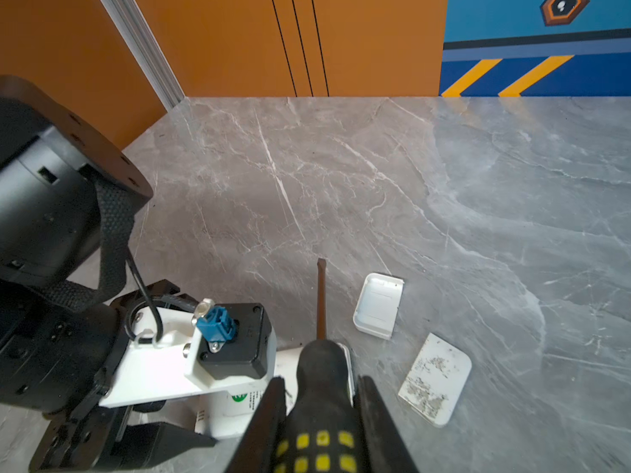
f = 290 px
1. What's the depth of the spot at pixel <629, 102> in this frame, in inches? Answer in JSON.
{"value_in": 14.4}
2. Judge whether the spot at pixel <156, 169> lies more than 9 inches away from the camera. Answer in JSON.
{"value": true}
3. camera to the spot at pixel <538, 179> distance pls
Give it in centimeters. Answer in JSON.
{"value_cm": 32.3}
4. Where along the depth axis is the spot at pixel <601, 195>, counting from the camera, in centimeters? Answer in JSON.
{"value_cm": 29.3}
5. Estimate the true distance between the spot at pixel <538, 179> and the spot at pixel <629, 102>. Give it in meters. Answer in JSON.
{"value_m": 0.194}
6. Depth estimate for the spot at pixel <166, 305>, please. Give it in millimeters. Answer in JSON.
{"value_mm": 198}
